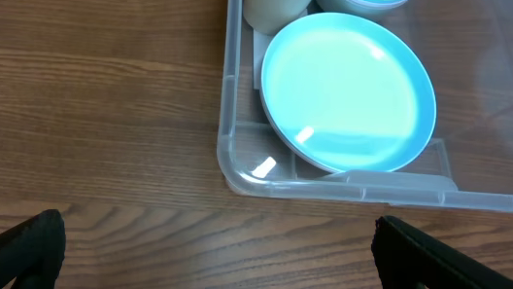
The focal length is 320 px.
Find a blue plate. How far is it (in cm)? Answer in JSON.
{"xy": [349, 99], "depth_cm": 34.3}
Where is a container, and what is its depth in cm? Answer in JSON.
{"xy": [461, 22], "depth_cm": 35.8}
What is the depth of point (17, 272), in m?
0.074
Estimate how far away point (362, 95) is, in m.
0.346
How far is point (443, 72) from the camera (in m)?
0.391
